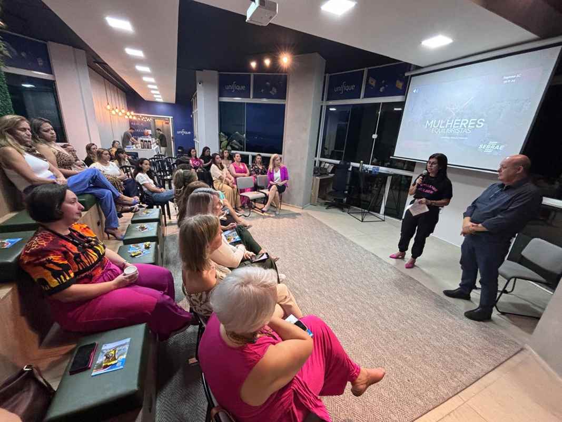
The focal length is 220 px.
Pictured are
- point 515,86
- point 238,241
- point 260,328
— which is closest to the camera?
point 260,328

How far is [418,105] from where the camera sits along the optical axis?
158 inches

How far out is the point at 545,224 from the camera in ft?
9.78

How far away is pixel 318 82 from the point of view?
15.7ft

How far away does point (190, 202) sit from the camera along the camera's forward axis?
75.5 inches

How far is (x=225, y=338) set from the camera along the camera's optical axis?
839 millimetres

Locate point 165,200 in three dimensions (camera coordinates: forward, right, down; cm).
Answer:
(361, -191, -17)

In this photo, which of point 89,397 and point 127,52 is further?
point 127,52

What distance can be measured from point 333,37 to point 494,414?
4.00 metres

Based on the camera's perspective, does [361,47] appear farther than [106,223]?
Yes

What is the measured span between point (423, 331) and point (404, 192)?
3.52 metres

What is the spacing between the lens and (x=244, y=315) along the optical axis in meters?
0.80

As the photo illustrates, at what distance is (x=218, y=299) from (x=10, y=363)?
108 centimetres

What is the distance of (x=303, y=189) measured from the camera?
5.41 meters

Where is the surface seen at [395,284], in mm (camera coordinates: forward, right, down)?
(2678, 1395, 897)

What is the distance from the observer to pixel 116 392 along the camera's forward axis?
2.89 ft

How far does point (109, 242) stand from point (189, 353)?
1.58 m

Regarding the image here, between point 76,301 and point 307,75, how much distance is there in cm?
521

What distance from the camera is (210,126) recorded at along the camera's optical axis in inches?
265

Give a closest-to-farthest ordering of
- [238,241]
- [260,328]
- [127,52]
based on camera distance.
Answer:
[260,328]
[238,241]
[127,52]

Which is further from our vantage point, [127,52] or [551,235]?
[127,52]

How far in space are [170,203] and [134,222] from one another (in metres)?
3.11

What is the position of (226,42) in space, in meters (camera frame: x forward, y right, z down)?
(4.29, -1.06, -3.29)
